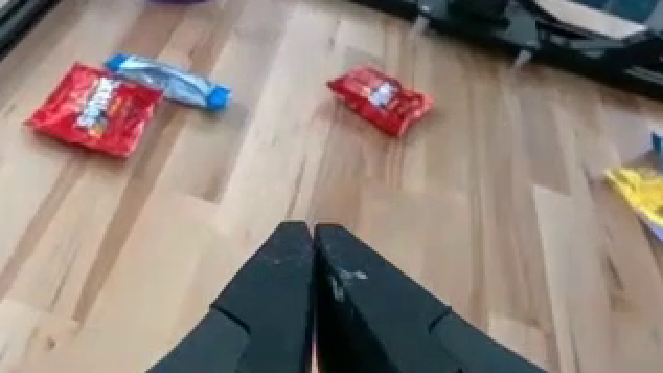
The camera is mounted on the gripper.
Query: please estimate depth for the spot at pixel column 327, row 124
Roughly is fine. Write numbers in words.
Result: Twenty-one inches.
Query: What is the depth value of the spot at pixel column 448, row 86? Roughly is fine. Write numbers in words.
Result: Twenty-four inches.
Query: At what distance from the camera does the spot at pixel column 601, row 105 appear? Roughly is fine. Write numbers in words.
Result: Twenty-seven inches.
